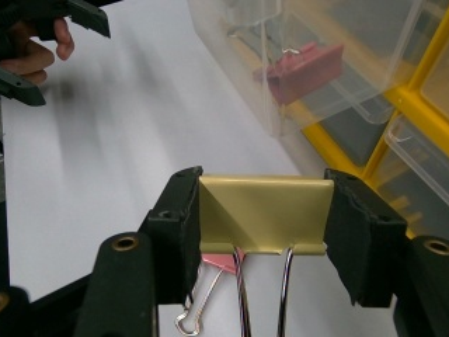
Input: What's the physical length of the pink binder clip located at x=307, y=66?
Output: Roughly 3.3 centimetres.
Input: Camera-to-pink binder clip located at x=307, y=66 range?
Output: Roughly 12.4 centimetres.
